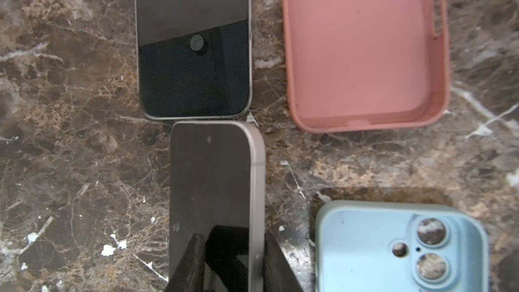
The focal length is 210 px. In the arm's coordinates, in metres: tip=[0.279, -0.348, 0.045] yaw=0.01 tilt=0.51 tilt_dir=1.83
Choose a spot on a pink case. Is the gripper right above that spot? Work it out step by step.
Pink case: at (362, 42)
Where the gripper would land: (231, 245)
Offset right in the picture ≈ 0.069 m
Offset up in the picture ≈ 0.094 m
Picture right, in the arm's axes = (cos(yaw), sin(yaw)) = (cos(0.01), sin(0.01)) = (1.000, 0.010)
Picture up, in the arm's axes = (-sin(yaw), cos(yaw)) = (-0.010, 1.000)
Move = offset right × picture right + offset up × picture up = 0.069 × (1.000, 0.010) + 0.094 × (-0.010, 1.000) = (0.068, 0.095) m
New position = tip + move = (0.279, -0.348) + (0.068, 0.095) = (0.347, -0.253) m
Length of the move = √(0.068² + 0.095²) = 0.117 m
Lined up (within 0.02 m)? 0.117 ≥ 0.02, so no
